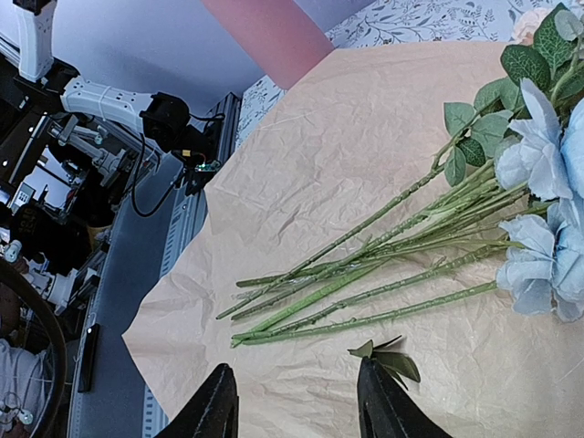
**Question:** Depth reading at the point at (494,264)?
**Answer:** approx. 179 mm

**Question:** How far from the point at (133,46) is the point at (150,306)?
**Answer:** approx. 615 mm

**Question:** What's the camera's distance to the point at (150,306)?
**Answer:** approx. 373 mm

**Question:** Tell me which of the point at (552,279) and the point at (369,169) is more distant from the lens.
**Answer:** the point at (369,169)

